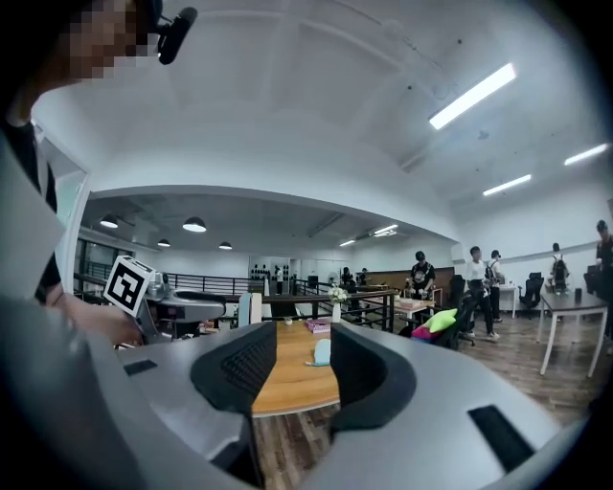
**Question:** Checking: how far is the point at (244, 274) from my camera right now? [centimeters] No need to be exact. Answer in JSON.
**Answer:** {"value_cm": 594}

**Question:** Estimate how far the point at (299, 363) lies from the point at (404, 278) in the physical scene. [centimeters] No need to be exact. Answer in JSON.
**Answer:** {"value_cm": 531}

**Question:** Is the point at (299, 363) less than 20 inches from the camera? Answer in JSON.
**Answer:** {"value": false}

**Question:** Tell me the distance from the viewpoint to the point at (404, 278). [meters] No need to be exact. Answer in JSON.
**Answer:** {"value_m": 4.58}

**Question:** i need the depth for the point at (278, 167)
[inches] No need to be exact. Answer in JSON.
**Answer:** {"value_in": 63}

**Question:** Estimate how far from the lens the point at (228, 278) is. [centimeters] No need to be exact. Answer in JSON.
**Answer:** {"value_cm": 552}

